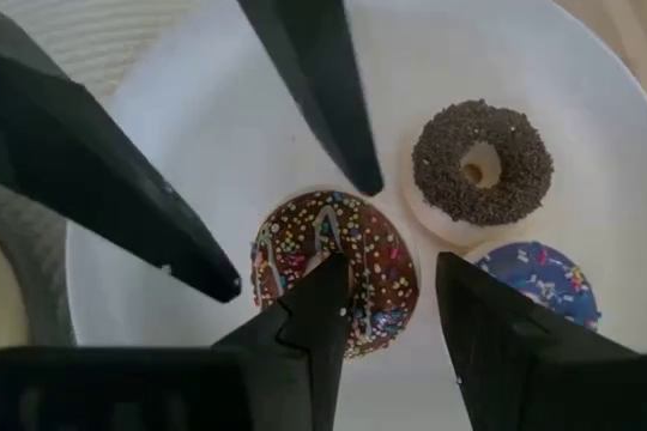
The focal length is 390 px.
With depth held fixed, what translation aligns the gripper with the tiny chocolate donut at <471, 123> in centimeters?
3 cm right, 4 cm up
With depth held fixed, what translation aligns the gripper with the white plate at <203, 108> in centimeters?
6 cm left, 4 cm up
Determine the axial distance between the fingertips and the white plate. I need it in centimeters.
4 cm
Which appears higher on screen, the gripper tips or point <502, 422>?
the gripper tips
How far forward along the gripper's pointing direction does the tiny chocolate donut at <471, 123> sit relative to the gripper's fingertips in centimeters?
3 cm
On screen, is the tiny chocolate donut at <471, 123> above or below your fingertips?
above
